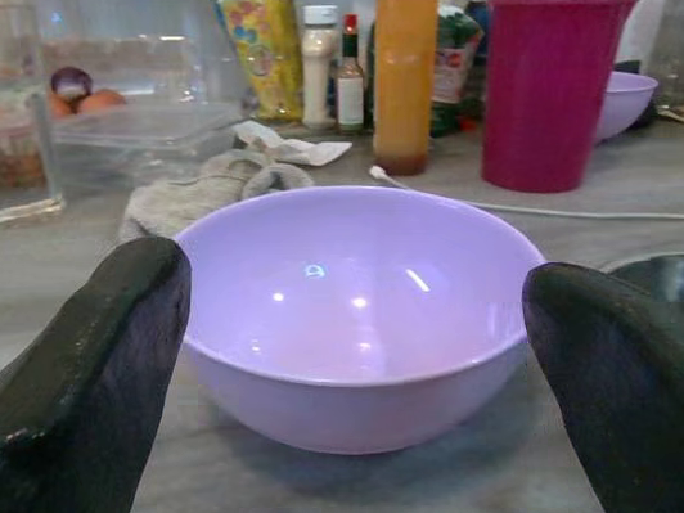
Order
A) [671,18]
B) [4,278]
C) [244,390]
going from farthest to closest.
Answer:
[671,18] > [4,278] > [244,390]

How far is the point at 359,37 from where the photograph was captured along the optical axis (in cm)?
55.9

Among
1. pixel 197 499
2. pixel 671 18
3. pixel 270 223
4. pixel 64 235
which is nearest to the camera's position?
pixel 197 499

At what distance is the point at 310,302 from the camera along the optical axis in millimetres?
255

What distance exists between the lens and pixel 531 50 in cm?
38.9

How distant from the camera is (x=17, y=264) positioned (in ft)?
1.06

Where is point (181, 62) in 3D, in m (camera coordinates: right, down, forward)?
(-0.182, -0.221, 0.576)

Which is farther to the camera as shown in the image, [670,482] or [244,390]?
[244,390]

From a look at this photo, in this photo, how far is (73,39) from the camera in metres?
0.55

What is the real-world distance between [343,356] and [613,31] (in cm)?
32.6

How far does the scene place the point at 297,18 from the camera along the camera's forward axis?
1.969 ft

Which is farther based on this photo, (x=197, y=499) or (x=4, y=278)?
(x=4, y=278)

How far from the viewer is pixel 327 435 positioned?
0.15 meters

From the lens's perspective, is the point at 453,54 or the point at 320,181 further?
the point at 453,54

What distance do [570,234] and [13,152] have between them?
0.40m

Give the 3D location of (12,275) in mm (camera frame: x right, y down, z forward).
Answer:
(-202, 12, 311)

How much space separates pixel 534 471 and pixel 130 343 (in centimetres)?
16.5

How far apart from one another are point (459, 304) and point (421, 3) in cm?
29.4

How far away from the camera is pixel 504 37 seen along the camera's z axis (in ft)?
1.32

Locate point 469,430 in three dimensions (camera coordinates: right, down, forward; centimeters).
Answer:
(4.9, 6.7, 20.3)

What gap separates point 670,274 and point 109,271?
26.4 cm

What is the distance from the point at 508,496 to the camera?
177 mm

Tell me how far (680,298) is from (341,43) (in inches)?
17.35
